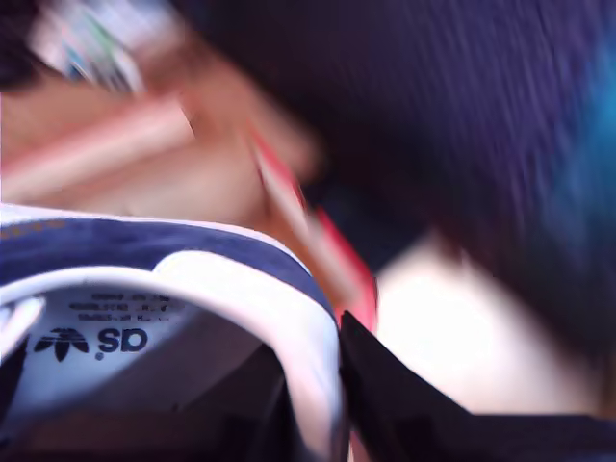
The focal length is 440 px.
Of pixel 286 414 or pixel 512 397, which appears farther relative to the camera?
pixel 512 397

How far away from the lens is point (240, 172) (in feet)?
1.535

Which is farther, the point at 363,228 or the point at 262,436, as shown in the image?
the point at 363,228

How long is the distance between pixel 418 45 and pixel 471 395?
1.009 ft

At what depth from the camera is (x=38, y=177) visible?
1.776ft

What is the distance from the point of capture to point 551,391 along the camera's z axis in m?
0.409

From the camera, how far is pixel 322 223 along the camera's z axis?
0.377 meters

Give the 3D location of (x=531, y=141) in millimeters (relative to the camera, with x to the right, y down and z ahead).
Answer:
(139, -57, 281)

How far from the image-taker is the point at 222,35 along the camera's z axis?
512 mm

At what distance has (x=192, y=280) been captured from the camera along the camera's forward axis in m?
0.112

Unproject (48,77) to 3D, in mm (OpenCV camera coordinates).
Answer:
(-410, -238, 680)

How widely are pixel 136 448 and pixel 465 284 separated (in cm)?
46.3

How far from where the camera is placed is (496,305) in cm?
46.1

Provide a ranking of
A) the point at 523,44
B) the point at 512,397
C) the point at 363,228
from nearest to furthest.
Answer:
1. the point at 523,44
2. the point at 512,397
3. the point at 363,228

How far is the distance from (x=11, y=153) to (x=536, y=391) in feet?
2.247

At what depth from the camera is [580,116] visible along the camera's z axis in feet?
0.824

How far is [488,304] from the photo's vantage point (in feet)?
1.514

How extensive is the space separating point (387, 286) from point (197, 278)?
0.381m

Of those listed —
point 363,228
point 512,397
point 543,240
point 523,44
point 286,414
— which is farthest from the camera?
point 363,228

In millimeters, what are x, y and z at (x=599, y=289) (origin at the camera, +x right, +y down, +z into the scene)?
(189, 39, 292)

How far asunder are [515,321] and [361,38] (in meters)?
0.315

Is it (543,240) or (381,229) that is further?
(381,229)

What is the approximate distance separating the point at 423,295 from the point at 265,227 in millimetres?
196
